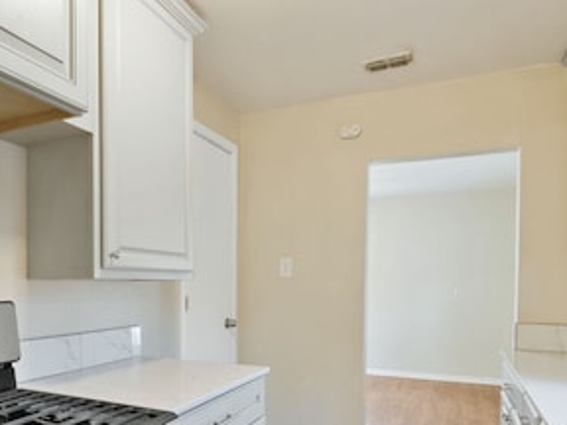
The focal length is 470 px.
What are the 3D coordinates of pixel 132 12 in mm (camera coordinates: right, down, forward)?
(-539, -667, 1705)

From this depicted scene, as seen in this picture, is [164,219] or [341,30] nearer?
[164,219]

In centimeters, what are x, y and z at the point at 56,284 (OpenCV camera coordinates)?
(-85, 27, 162)

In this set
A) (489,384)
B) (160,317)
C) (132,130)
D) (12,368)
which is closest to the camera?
(12,368)

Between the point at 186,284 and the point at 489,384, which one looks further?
the point at 489,384

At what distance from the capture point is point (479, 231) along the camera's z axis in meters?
5.93

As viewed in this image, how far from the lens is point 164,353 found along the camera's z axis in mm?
2236

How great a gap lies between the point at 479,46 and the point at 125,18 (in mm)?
1691

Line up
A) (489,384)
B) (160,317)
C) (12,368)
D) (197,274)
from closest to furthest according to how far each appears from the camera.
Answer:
1. (12,368)
2. (160,317)
3. (197,274)
4. (489,384)

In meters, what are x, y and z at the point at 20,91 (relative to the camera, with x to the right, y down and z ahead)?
(-0.68, -0.30, 1.20)

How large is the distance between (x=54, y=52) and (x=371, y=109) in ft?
6.85

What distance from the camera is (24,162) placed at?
1.55 meters

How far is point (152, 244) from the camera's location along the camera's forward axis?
1.67 m

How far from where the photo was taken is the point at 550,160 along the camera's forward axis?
8.95ft

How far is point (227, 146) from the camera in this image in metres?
3.04

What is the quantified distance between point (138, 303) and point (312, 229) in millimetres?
1313

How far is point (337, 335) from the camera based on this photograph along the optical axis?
288cm

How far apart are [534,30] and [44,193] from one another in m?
2.21

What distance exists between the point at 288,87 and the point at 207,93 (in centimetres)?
47

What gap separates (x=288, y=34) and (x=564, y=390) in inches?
72.0

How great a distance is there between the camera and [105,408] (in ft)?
3.70

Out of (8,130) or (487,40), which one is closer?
(8,130)

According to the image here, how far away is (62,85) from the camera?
1.27 meters
